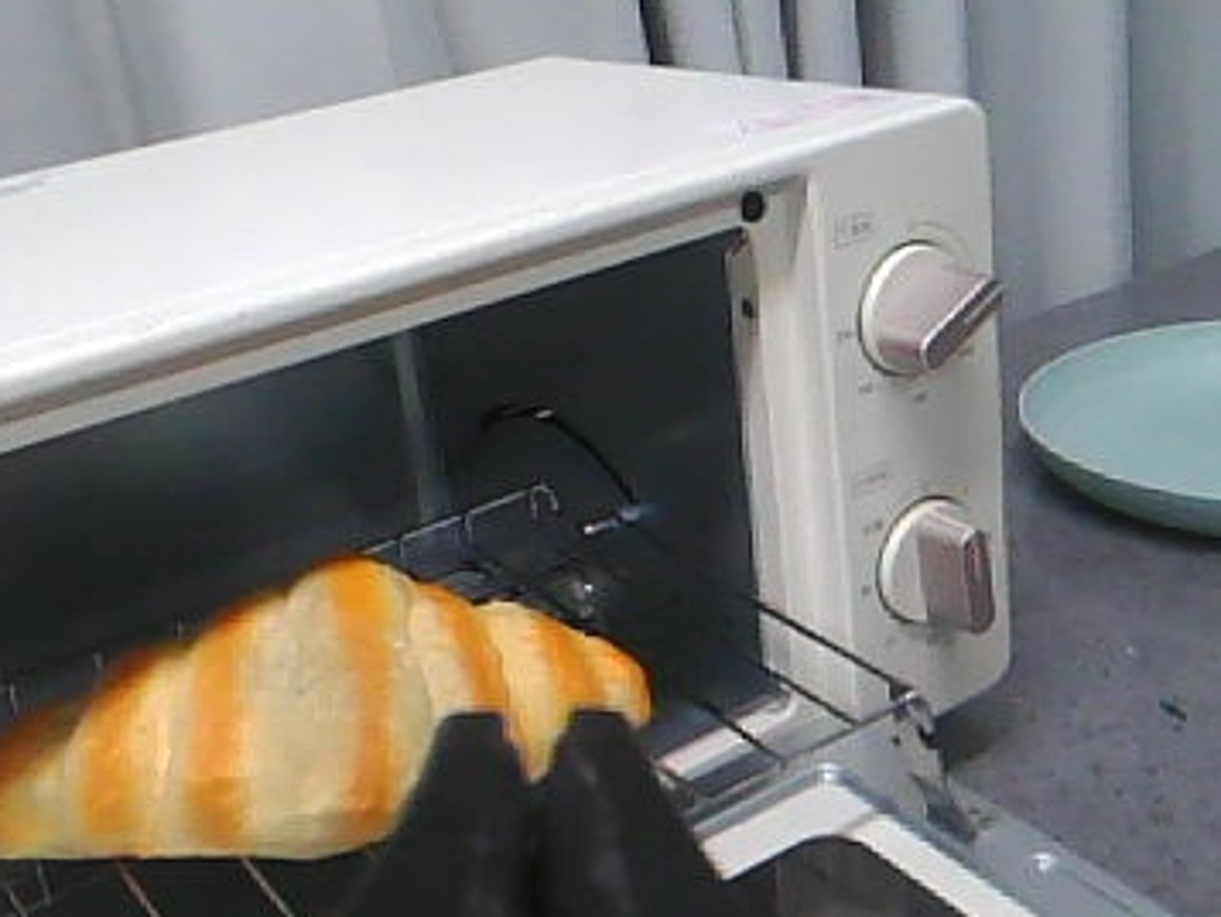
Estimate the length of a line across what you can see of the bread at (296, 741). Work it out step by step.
True size ≈ 6.0 cm
Edge pixels: (241, 606), (341, 850)
Size in pixels = √((341 - 241)² + (850 - 606)²) = 264 px
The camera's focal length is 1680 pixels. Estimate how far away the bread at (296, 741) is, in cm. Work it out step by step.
Depth = focal length × true size / size in pixels = 1680 × 6.0 / 264 = 38.2 cm
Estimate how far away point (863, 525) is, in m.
0.440
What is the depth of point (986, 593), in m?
0.446
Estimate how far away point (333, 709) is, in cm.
36.3
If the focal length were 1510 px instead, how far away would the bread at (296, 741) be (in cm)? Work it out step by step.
Depth = focal length × true size / size in pixels = 1510 × 6.0 / 264 = 34.3 cm
